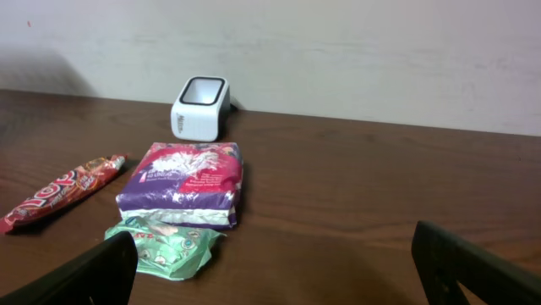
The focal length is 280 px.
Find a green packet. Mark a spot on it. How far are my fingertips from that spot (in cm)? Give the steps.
Where the fingertips would meet: pixel (267, 252), depth ≈ 9.5 cm
Green packet: pixel (173, 246), depth ≈ 25.4 cm
Ahead = object depth − fingertip depth = 25.4 − 9.5 = 15.9 cm
Right of the fingertips ≈ -8.7 cm
Down from the fingertips ≈ 5.4 cm
Total distance = √(ahead² + right² + down²) = √(15.9² + (-8.7)² + 5.4²) = 18.9 cm
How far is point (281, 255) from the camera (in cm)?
29.5
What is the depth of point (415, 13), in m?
0.489
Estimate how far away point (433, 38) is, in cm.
50.3
